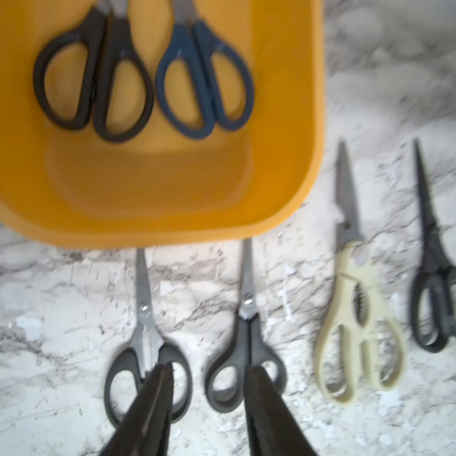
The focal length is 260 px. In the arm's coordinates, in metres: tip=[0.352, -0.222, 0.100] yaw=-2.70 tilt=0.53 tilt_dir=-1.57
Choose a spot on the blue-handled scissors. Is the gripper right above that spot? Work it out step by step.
Blue-handled scissors: at (195, 43)
Going straight down, the gripper lands at: (177, 309)
Error right in the picture: about 0.010 m
Error up in the picture: about 0.171 m
Picture right, in the arm's axes = (cos(yaw), sin(yaw)) = (cos(-2.70), sin(-2.70)) = (-0.904, -0.427)
Picture up, in the arm's axes = (-sin(yaw), cos(yaw)) = (0.427, -0.904)
Move = error right * picture right + error up * picture up = 0.010 * (-0.904, -0.427) + 0.171 * (0.427, -0.904) = (0.064, -0.159) m
Goal = tip + move = (0.352, -0.222) + (0.064, -0.159) = (0.416, -0.381) m
Distance to move = sqrt(0.064^2 + (-0.159)^2) = 0.171 m
Lined up (within 0.02 m)? 0.171 >= 0.02, so no
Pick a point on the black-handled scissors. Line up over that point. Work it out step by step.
Black-handled scissors: at (438, 274)
Going straight down, the gripper lands at: (177, 309)
Error right in the picture: about 0.229 m
Error up in the picture: about 0.017 m
Picture right, in the arm's axes = (cos(yaw), sin(yaw)) = (cos(-2.70), sin(-2.70)) = (-0.904, -0.427)
Picture up, in the arm's axes = (-sin(yaw), cos(yaw)) = (0.427, -0.904)
Move = error right * picture right + error up * picture up = 0.229 * (-0.904, -0.427) + 0.017 * (0.427, -0.904) = (-0.200, -0.113) m
Goal = tip + move = (0.352, -0.222) + (-0.200, -0.113) = (0.152, -0.335) m
Distance to move = sqrt((-0.200)^2 + (-0.113)^2) = 0.230 m
Lined up before the move (within 0.02 m)? 0.230 >= 0.02, so no
